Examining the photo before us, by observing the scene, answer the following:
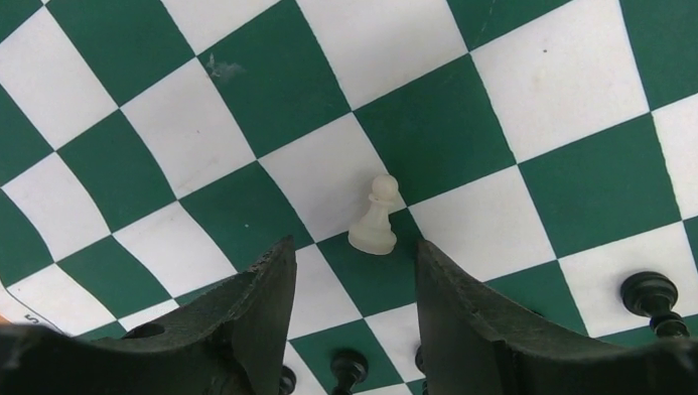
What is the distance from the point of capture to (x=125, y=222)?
0.567 feet

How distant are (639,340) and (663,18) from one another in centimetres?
10.7

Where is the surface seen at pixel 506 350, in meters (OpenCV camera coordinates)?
(0.022, 0.022, 0.062)

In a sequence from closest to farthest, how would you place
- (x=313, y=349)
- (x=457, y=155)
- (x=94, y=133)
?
(x=457, y=155), (x=94, y=133), (x=313, y=349)

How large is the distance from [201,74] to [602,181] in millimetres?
127

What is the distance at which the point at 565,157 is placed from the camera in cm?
12.6

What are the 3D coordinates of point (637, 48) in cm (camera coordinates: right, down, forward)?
(7.5, -3.8, 11.0)

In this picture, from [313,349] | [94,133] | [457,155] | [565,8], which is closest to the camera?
[565,8]

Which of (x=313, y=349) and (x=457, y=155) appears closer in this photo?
(x=457, y=155)

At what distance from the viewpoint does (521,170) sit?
0.131m

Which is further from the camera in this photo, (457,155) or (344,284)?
(344,284)

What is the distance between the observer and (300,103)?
13.6 cm

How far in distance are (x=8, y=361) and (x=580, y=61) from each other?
129mm

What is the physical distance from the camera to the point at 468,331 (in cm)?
7.9

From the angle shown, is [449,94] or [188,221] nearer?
[449,94]

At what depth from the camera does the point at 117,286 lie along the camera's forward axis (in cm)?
19.1

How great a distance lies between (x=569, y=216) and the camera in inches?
5.27

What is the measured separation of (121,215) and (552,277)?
161 millimetres

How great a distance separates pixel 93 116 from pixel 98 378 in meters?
0.140

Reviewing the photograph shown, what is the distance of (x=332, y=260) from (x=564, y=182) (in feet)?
0.270

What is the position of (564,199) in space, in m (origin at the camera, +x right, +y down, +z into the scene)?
(0.066, 0.000, 0.132)

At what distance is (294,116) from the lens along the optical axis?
0.453ft

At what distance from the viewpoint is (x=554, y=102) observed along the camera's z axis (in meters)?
0.120
